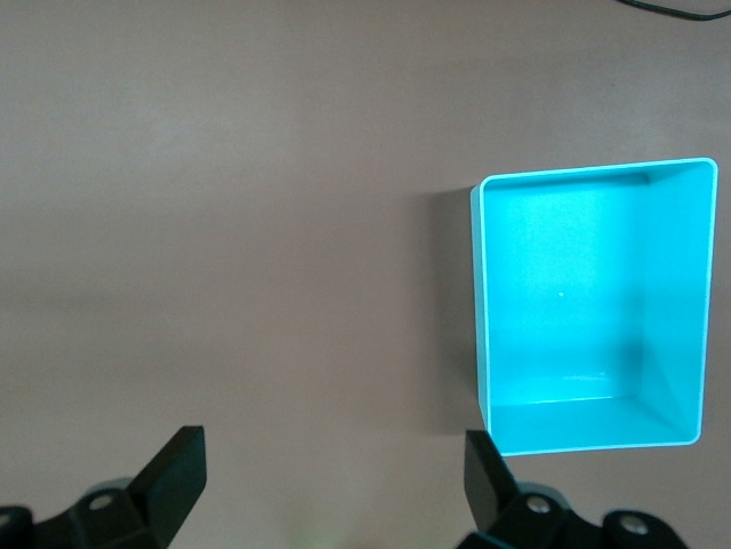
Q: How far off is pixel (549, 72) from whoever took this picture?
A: 48.1cm
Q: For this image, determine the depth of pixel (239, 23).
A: 48.0cm
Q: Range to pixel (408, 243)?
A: 52.5cm
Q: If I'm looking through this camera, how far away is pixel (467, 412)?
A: 57.4cm
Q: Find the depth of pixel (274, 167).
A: 51.0cm
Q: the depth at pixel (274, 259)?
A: 53.5cm
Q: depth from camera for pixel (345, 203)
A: 51.5cm
